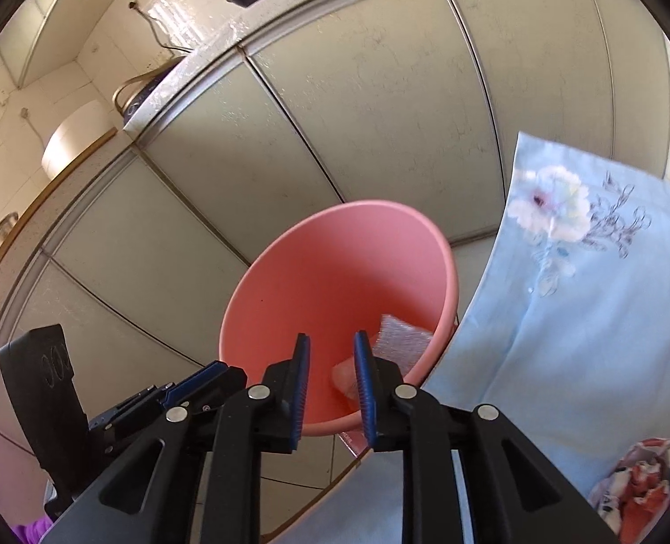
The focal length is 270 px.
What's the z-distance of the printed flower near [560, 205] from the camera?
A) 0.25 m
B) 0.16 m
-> B
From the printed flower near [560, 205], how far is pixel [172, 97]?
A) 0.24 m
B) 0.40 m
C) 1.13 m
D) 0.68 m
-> D
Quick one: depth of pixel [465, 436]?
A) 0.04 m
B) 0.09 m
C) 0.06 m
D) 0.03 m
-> C
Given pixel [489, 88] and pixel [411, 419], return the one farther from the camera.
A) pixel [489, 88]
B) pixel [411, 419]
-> A
